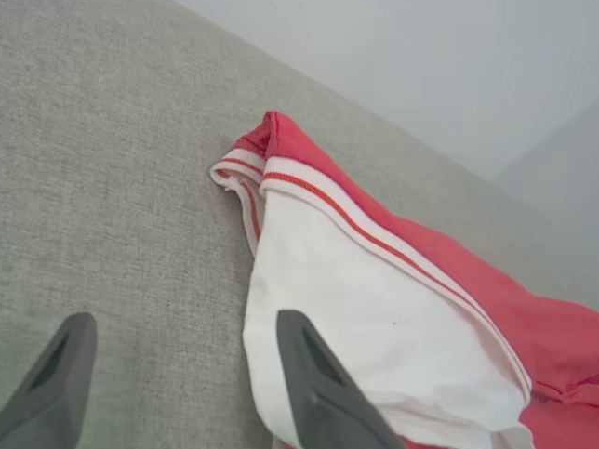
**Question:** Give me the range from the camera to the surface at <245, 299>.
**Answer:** Roughly 17.5 cm

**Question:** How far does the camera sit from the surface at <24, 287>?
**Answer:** Roughly 12.0 cm

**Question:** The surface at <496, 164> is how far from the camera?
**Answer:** Roughly 84.2 cm

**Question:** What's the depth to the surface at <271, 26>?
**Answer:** Roughly 54.2 cm

